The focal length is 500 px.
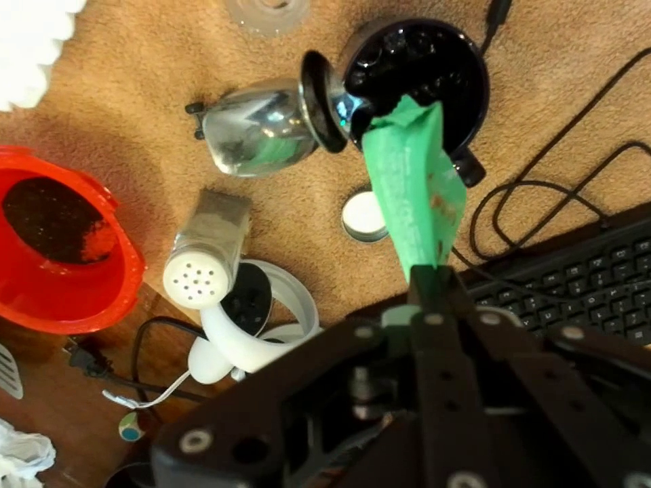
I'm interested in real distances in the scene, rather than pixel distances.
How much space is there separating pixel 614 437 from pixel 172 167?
0.353 m

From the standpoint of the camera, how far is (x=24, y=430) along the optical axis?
48.9cm

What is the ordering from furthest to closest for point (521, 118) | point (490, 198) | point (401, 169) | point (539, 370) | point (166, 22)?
point (490, 198), point (521, 118), point (166, 22), point (401, 169), point (539, 370)

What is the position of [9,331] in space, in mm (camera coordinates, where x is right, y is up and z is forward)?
(-274, -76, 442)

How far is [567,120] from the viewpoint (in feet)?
1.201

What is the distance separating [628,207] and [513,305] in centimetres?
12.1

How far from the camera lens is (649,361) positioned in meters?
0.106

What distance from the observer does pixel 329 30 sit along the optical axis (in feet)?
1.114

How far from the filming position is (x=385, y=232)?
0.397 metres

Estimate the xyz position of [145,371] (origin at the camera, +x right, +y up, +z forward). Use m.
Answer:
(-0.166, -0.118, 0.463)

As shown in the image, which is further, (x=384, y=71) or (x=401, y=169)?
(x=384, y=71)

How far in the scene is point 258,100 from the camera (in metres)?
0.211

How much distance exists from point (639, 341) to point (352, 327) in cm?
43.0

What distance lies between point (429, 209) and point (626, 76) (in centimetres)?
29.0

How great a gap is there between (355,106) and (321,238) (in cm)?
17.6

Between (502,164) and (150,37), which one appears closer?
(150,37)

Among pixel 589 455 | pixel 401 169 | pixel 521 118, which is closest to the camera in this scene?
pixel 589 455

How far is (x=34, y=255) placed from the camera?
1.320ft

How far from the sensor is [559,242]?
403mm

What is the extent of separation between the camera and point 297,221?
0.399 meters

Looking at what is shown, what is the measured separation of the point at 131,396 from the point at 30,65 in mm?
292

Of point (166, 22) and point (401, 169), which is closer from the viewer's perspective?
point (401, 169)

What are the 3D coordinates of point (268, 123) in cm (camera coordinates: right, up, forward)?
(-2.4, 5.1, 21.2)
